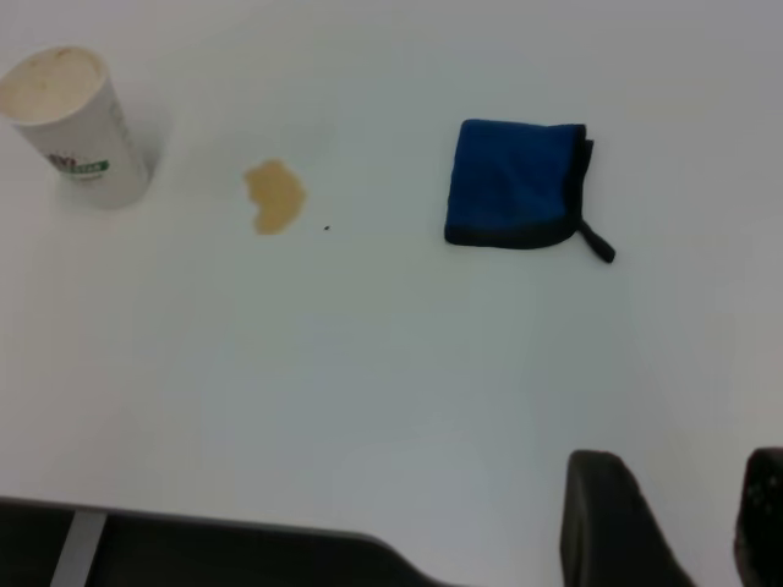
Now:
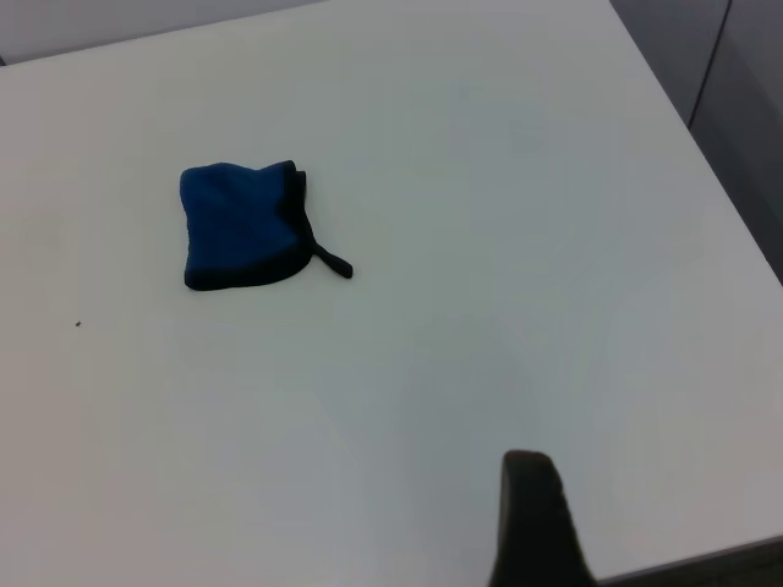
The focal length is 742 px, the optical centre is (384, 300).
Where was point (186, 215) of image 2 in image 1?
[454, 165]
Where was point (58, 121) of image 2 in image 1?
[353, 48]
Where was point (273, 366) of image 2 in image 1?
[511, 332]
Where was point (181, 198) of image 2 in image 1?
[457, 145]
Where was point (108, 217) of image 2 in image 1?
[381, 149]
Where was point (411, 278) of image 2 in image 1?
[677, 279]
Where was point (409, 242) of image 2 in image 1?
[682, 241]
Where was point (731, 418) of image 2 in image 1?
out of view
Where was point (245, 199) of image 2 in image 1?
[518, 160]
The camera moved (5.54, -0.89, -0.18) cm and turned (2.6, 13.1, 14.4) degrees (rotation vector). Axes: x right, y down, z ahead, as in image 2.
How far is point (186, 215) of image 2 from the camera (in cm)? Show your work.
Match in image 1: (454, 165)
Lens distortion: small
Without the rotation = (454, 165) rotated by (-2.6, -13.1, -14.4) degrees = (254, 206)
Parallax in x = 254 - 186 = 68 px
Pixels from centre = 254 - 384 = -130 px
Depth = (focal length * move right - pixels from centre * move ahead) / parallax = (742 * 5.54 - (-130) * (-0.18)) / 68 = (4110.68 - 23.4) / 68 = 4087.28 / 68 = 60.1 cm
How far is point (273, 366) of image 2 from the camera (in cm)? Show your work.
Match in image 1: (511, 332)
Lens distortion: small
Without the rotation = (511, 332) rotated by (-2.6, -13.1, -14.4) degrees = (350, 354)
Parallax in x = 350 - 273 = 77 px
Pixels from centre = 350 - 384 = -34 px
Depth = (focal length * move right - pixels from centre * move ahead) / parallax = (742 * 5.54 - (-34) * (-0.18)) / 77 = (4110.68 - 6.12) / 77 = 4104.56 / 77 = 53.3 cm
